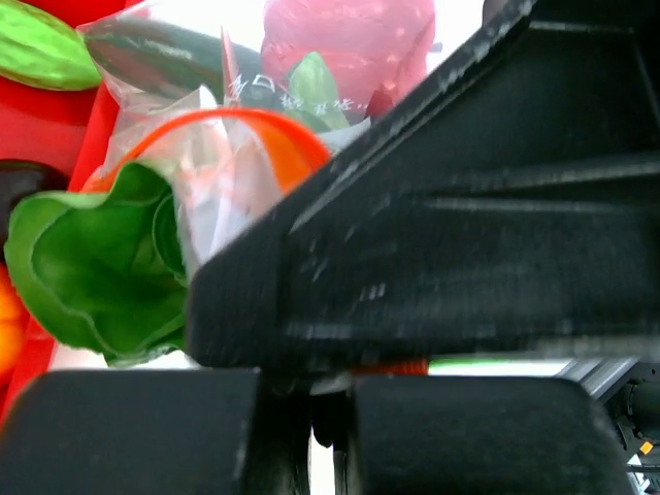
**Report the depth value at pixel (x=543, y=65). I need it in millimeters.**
63 mm

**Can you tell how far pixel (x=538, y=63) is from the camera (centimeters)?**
6.3 cm

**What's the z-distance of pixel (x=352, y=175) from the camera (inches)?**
2.2 in

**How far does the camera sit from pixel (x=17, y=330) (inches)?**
8.3 in

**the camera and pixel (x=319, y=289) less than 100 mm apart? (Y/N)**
Y

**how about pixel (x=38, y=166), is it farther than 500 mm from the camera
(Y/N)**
N

